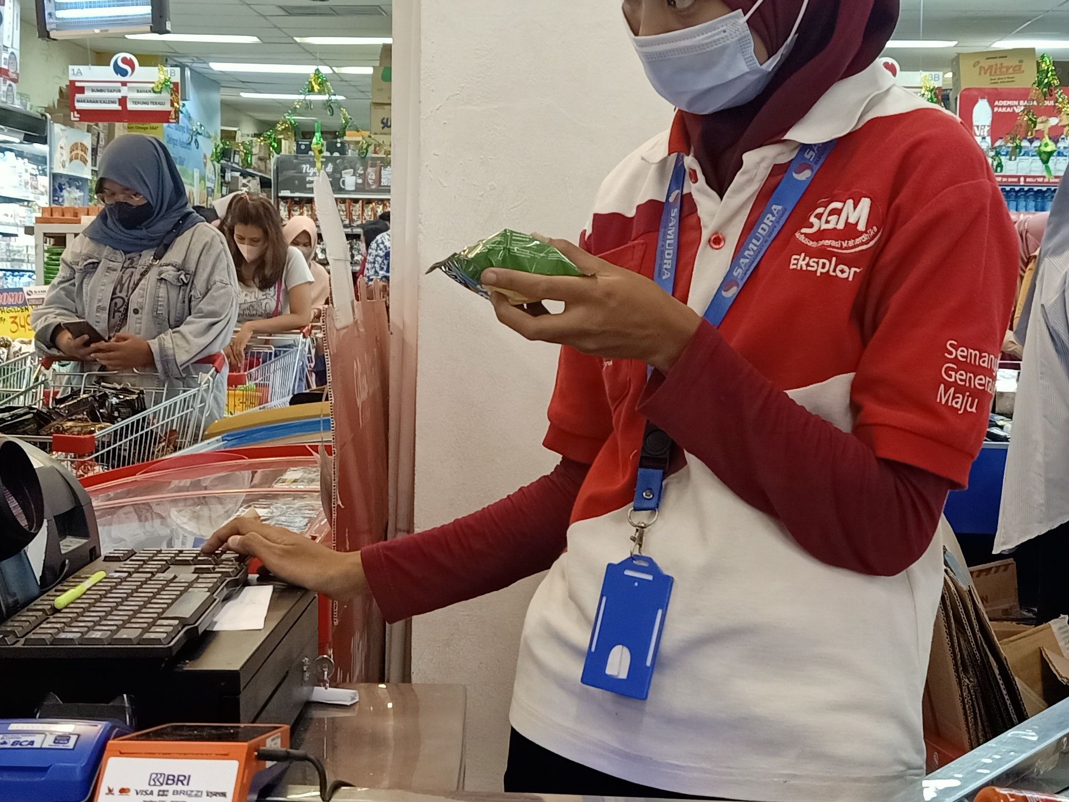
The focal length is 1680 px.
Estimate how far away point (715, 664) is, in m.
1.356
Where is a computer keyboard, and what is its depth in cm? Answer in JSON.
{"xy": [120, 609], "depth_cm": 134.8}
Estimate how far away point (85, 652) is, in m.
1.252
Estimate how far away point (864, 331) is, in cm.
137.8
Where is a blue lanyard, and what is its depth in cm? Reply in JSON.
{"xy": [726, 293], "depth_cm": 141.6}
